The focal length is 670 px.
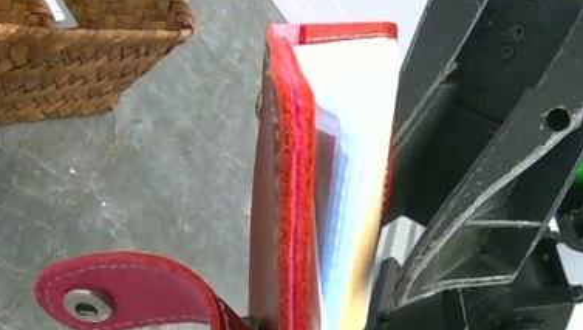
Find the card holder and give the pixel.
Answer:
(288,183)

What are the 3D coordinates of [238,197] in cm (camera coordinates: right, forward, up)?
(-3.7, 47.3, -2.4)

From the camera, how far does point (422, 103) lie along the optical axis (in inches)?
9.29

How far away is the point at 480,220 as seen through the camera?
0.726 feet

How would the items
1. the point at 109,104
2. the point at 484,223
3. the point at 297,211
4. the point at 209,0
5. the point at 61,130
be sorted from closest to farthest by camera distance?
the point at 297,211, the point at 484,223, the point at 61,130, the point at 109,104, the point at 209,0

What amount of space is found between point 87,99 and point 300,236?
0.306m

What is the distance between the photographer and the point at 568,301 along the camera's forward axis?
1.425 ft

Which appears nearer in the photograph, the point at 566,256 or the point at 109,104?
the point at 109,104

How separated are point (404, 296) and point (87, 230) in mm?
204

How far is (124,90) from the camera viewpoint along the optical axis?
0.395m

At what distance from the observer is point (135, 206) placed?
384 millimetres

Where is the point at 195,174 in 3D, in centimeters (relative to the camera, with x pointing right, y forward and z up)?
(-6.4, 44.8, -0.7)

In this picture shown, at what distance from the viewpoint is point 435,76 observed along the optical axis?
0.238m

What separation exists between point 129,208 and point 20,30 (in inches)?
5.47

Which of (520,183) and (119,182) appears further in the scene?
(119,182)

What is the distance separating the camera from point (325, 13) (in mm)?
726

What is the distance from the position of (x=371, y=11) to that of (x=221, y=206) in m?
0.345

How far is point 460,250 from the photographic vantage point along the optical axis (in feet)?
0.734
